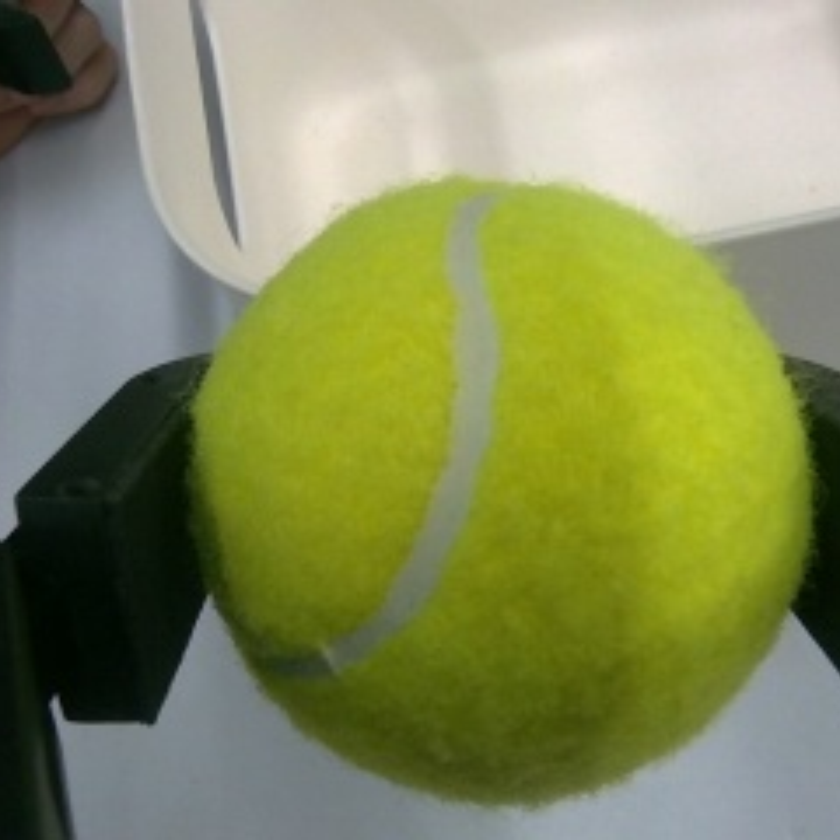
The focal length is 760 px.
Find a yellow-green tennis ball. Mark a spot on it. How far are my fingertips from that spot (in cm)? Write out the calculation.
Where the fingertips would meet: at (486, 463), depth ≈ 11.2 cm
Yellow-green tennis ball: at (502, 446), depth ≈ 6.7 cm
Ahead = object depth − fingertip depth = 6.7 − 11.2 = -4.5 cm
Right of the fingertips ≈ -0.2 cm
Down from the fingertips ≈ -0.4 cm
Total distance = √(ahead² + right² + down²) = √((-4.5)² + (-0.2)² + (-0.4)²) = 4.5 cm
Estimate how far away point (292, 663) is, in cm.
7.5
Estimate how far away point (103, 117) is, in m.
0.326
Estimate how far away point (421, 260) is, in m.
0.075
